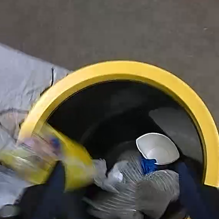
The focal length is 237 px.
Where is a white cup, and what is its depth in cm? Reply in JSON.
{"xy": [158, 149], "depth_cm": 44.0}
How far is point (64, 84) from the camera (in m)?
0.330
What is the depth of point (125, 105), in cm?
39.0
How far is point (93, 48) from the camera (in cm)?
70.8
